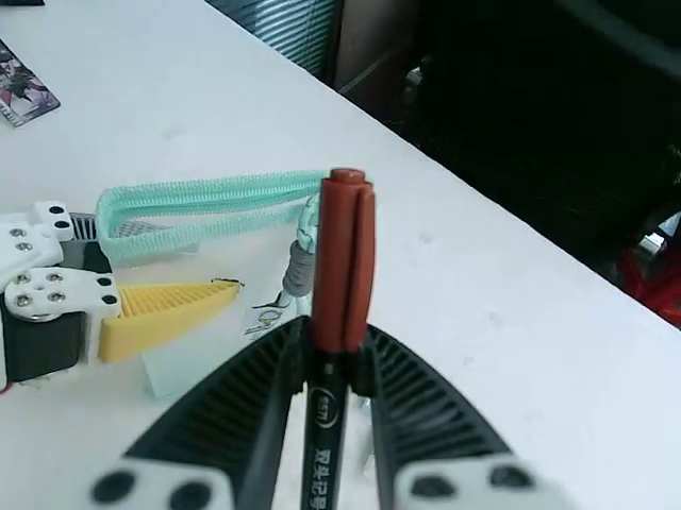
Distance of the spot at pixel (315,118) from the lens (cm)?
57.9

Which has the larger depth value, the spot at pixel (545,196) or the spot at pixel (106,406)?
spot at pixel (545,196)

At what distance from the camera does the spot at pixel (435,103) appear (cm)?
79.5

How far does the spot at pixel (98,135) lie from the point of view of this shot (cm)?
48.4

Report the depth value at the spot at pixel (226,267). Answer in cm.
44.3

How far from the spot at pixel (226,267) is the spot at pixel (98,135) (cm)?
19.3

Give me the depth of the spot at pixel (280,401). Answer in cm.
10.4

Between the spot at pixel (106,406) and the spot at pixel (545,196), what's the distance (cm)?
67.5

